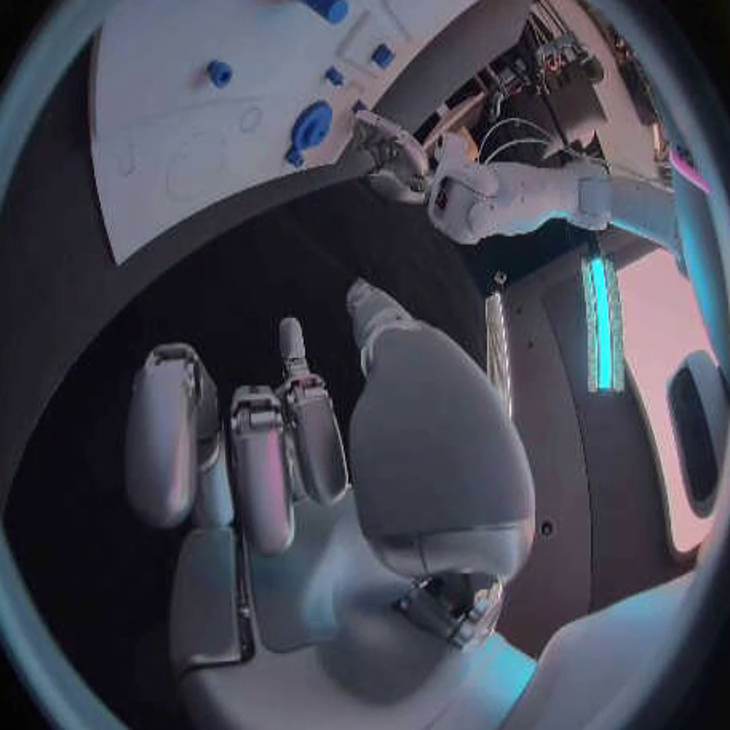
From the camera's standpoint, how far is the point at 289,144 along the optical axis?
0.704 ft

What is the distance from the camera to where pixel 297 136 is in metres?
0.199

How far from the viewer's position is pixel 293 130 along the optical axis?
195 mm

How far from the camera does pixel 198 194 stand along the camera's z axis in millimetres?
153

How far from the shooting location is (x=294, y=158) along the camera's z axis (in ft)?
0.750

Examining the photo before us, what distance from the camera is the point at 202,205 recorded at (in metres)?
0.168
